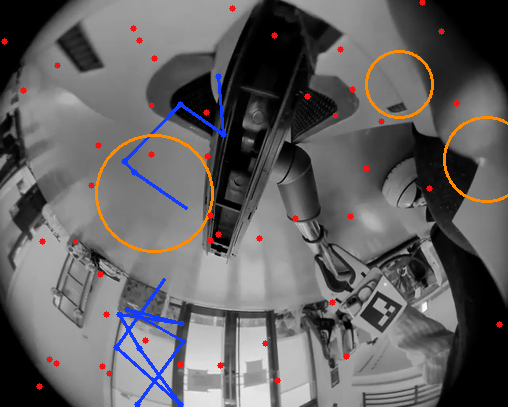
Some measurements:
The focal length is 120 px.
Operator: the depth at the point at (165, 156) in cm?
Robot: 14.9 cm
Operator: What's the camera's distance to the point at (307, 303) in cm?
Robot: 162.4 cm
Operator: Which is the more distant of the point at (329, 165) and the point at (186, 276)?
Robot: The point at (186, 276)
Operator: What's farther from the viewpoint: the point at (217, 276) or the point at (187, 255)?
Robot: The point at (217, 276)
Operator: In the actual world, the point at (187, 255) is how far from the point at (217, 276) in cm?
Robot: 20.3 cm
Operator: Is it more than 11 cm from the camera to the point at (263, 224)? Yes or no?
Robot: Yes
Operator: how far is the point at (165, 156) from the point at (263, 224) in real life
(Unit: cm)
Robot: 21.1 cm
